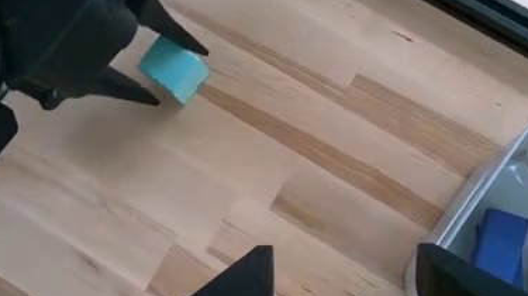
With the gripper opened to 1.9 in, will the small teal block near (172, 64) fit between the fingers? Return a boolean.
True
